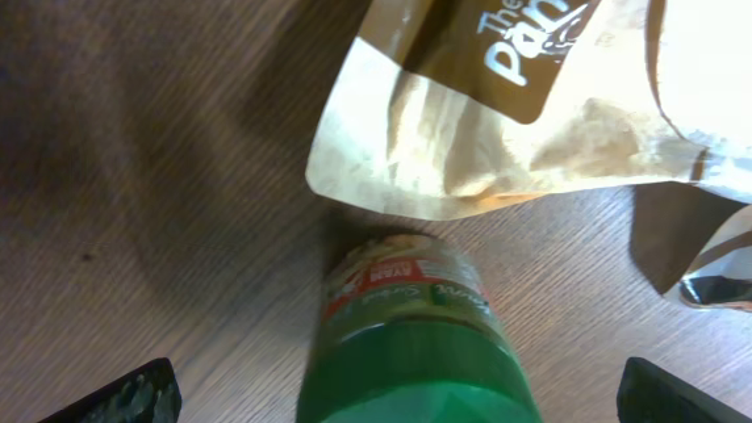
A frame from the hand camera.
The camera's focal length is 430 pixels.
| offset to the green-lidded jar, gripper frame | Right: 0.3 cm, down: 0.1 cm, back: 0.3 cm. |
